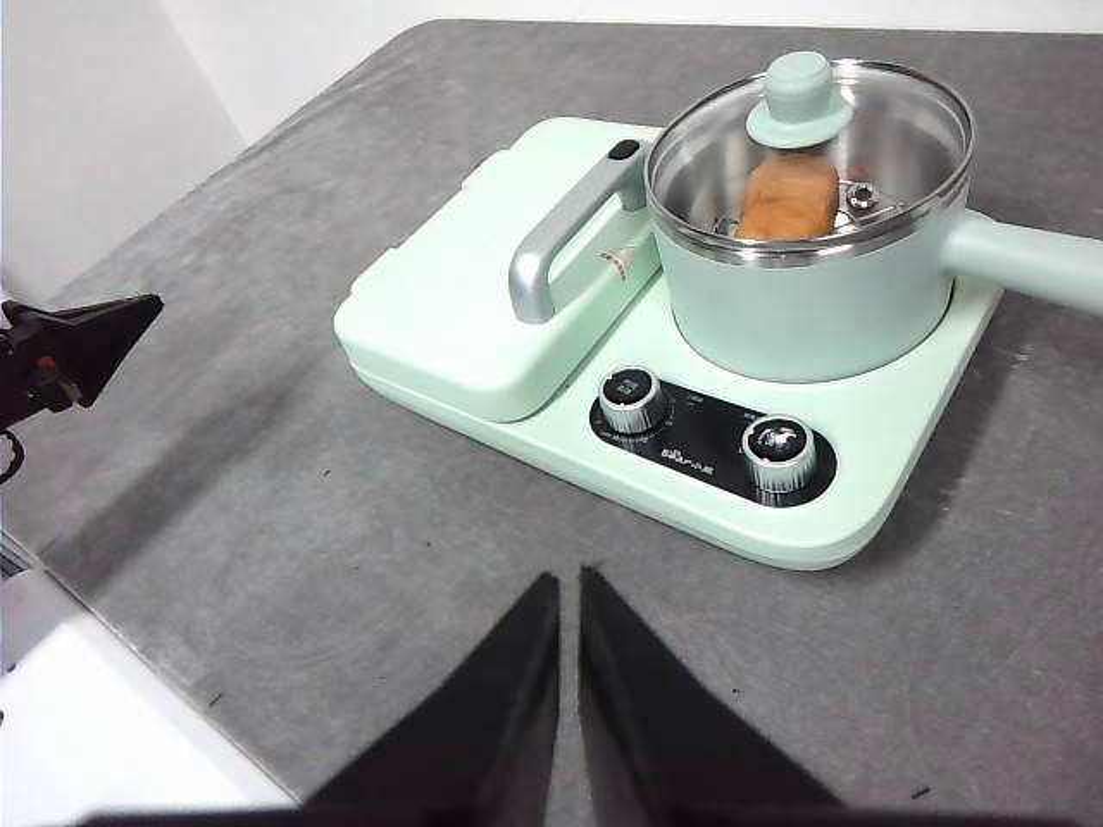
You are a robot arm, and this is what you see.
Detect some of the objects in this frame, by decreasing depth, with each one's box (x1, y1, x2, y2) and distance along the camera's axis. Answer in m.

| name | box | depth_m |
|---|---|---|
| mint green electric cooker | [334, 53, 1103, 569] | 0.448 |
| glass pot lid | [646, 53, 974, 265] | 0.400 |
| orange-brown bread | [736, 153, 839, 239] | 0.377 |
| mint green pot | [645, 60, 1103, 382] | 0.362 |

